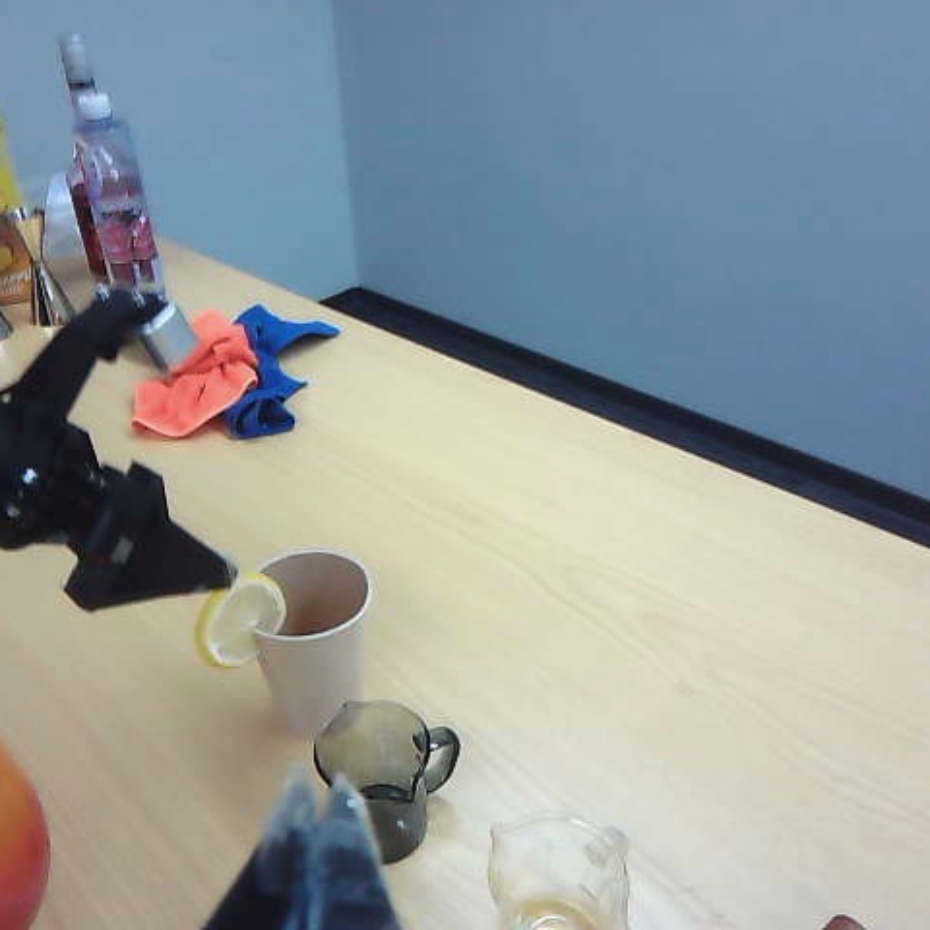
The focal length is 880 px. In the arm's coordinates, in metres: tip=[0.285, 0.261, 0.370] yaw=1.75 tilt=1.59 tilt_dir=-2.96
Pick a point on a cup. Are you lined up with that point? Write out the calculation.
Cup: at (398, 760)
Going straight down, the gripper lands: below the image
Error right in the image ≈ -0.011 m
Error up in the image ≈ 0.268 m
Image right, in the arm's axes = (cos(yaw), sin(yaw)) = (cos(1.75), sin(1.75)) = (-0.178, 0.984)
Image up, in the arm's axes = (-sin(yaw), cos(yaw)) = (-0.984, -0.178)
Move = error right * image right + error up * image up = -0.011 * (-0.178, 0.984) + 0.268 * (-0.984, -0.178) = (-0.262, -0.059) m
Target = tip + move = (0.285, 0.261) + (-0.262, -0.059) = (0.023, 0.202) m
Length of the move = sqrt((-0.262)^2 + (-0.059)^2) = 0.269 m
Lined up (within 0.02 m)? 0.269 >= 0.02, so no
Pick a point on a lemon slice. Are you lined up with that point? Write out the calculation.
Lemon slice: at (250, 605)
Going straight down, the gripper lands: below the image
Error right in the image ≈ -0.089 m
Error up in the image ≈ 0.305 m
Image right, in the arm's axes = (cos(yaw), sin(yaw)) = (cos(1.75), sin(1.75)) = (-0.178, 0.984)
Image up, in the arm's axes = (-sin(yaw), cos(yaw)) = (-0.984, -0.178)
Move = error right * image right + error up * image up = -0.089 * (-0.178, 0.984) + 0.305 * (-0.984, -0.178) = (-0.284, -0.142) m
Target = tip + move = (0.285, 0.261) + (-0.284, -0.142) = (0.001, 0.119) m
Length of the move = sqrt((-0.284)^2 + (-0.142)^2) = 0.318 m
Lined up (within 0.02 m)? 0.318 >= 0.02, so no
